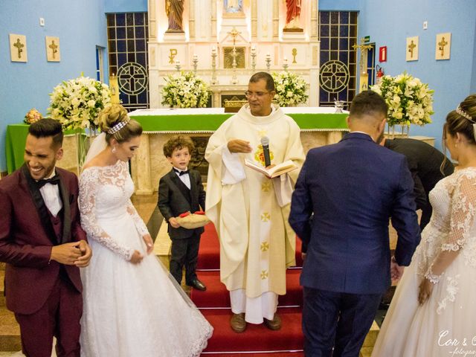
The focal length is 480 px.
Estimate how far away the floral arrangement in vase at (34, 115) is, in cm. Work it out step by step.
Edge pixels: (24, 122), (40, 112)
True span ≈ 32.0 cm
Span in the image = √((40 - 24)² + (122 - 112)²) = 19 px
Distance from the camera = focal length · true span / span in the image = 480 · 32.0 / 19 = 808.4 cm
